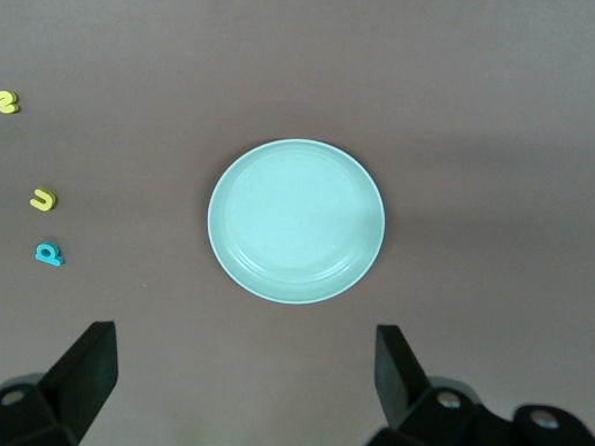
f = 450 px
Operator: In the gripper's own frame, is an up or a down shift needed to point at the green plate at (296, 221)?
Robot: Down.
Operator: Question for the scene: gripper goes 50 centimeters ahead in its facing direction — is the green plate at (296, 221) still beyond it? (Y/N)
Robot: N.
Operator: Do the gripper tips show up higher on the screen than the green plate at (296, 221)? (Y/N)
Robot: N.
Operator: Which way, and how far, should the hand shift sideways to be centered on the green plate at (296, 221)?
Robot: 1.3 inches to the right.
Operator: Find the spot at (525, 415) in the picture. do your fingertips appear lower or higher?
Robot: Higher.
